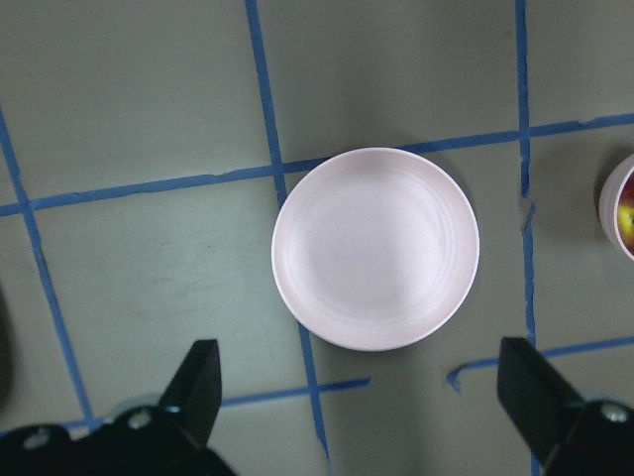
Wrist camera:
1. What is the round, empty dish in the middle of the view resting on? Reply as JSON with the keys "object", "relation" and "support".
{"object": "plate", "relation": "on", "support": "grey surface marked with blue lines"}
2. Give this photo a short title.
Pale Plate on a Blue Grid
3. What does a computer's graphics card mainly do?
A graphics card mainly processes and renders the images shown on the screen.
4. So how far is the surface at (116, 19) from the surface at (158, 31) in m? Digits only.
0.037
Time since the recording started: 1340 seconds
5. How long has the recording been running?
The recording has been running for 1340 seconds.
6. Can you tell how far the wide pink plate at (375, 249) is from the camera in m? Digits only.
0.456
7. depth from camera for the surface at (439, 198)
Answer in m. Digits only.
0.439
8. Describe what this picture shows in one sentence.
A camera looks down past two dark gripper fingers at an empty pale pink plate on a grey surface with a grid of blue lines, with part of a white container at the right edge.
